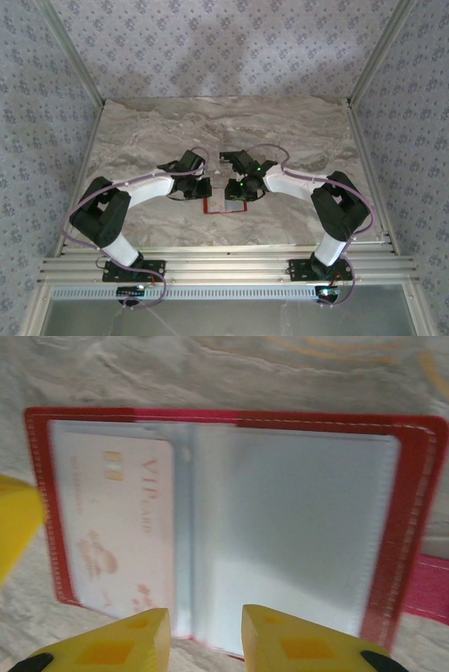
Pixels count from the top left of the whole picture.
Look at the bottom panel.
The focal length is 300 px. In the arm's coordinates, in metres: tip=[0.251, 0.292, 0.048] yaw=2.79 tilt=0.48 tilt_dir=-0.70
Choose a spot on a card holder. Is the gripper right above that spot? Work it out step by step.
Card holder: pixel (418, 483)
Going straight down, the gripper lands at: (237, 578)
Gap right in the picture ~ 0.053 m
Gap up in the picture ~ 0.042 m
Picture right, in the arm's axes = (cos(yaw), sin(yaw)) = (cos(2.79), sin(2.79)) = (-0.939, 0.344)
Picture up, in the arm's axes = (-sin(yaw), cos(yaw)) = (-0.344, -0.939)
Move = gap right * picture right + gap up * picture up = 0.053 * (-0.939, 0.344) + 0.042 * (-0.344, -0.939) = (-0.064, -0.021) m
Goal = tip + move = (0.251, 0.292) + (-0.064, -0.021) = (0.187, 0.271) m
Length of the move = sqrt((-0.064)**2 + (-0.021)**2) = 0.067 m
Lined up (within 0.02 m)? 0.067 >= 0.02, so no
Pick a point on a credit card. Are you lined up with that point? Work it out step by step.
Credit card: pixel (121, 530)
Going straight down, the gripper lands at: (237, 578)
Gap right in the picture ~ -0.053 m
Gap up in the picture ~ 0.014 m
Picture right, in the arm's axes = (cos(yaw), sin(yaw)) = (cos(2.79), sin(2.79)) = (-0.939, 0.344)
Picture up, in the arm's axes = (-sin(yaw), cos(yaw)) = (-0.344, -0.939)
Move = gap right * picture right + gap up * picture up = -0.053 * (-0.939, 0.344) + 0.014 * (-0.344, -0.939) = (0.045, -0.031) m
Goal = tip + move = (0.251, 0.292) + (0.045, -0.031) = (0.296, 0.261) m
Length of the move = sqrt(0.045**2 + (-0.031)**2) = 0.055 m
Lined up (within 0.02 m)? 0.055 >= 0.02, so no
